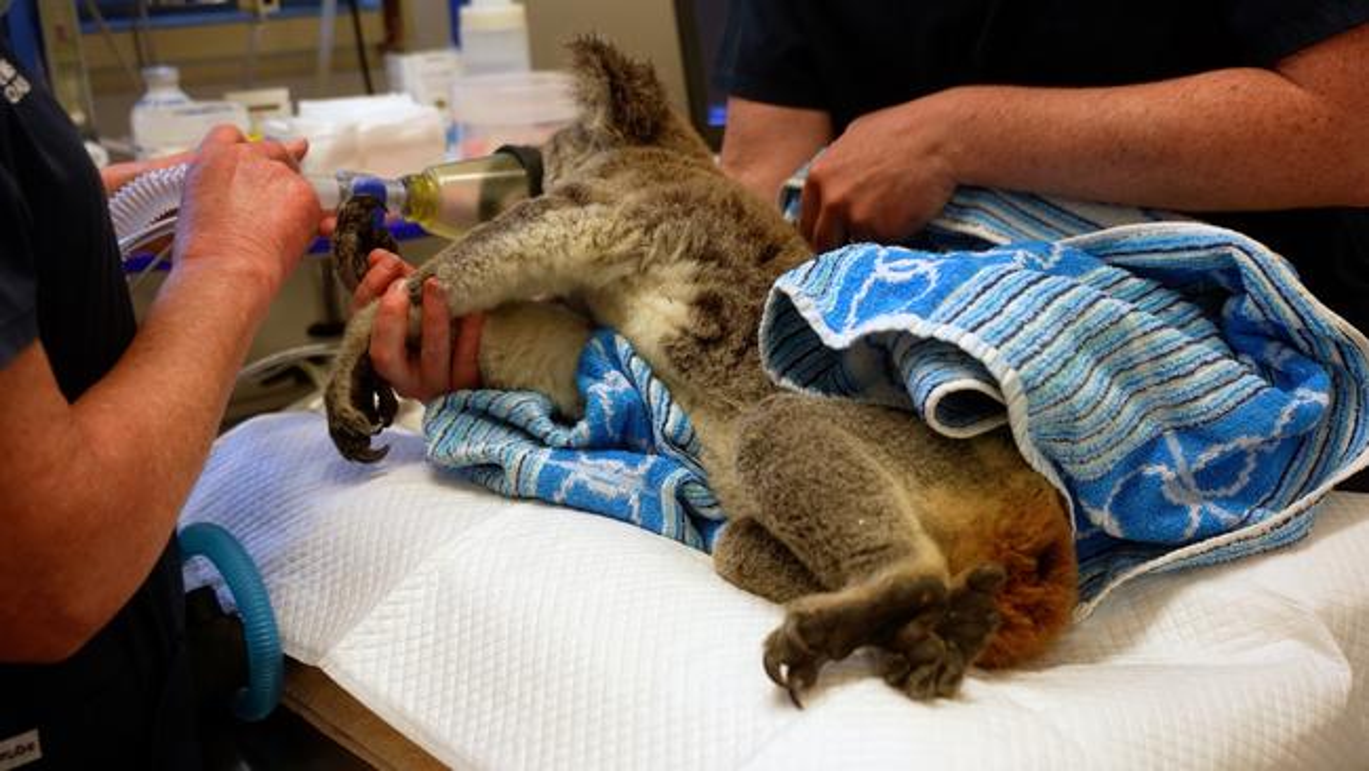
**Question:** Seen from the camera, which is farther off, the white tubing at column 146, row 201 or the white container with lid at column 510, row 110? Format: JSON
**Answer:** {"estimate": "white container with lid"}

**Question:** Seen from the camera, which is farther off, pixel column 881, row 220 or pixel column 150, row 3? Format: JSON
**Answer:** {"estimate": "pixel column 150, row 3"}

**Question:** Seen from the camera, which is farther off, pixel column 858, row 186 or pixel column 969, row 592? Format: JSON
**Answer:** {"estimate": "pixel column 858, row 186"}

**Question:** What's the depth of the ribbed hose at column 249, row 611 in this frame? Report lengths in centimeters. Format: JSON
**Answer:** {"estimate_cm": 144}

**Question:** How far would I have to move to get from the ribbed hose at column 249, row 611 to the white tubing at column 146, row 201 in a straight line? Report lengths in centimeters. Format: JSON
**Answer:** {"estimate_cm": 37}

